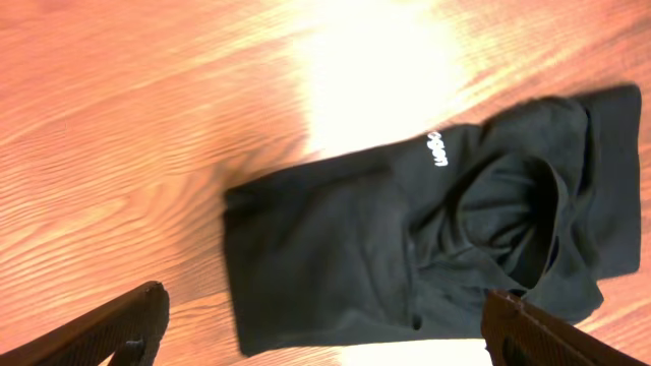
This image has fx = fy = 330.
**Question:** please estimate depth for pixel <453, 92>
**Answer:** 314 mm

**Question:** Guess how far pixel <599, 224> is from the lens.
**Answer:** 327 mm

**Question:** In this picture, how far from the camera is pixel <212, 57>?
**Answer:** 302 mm

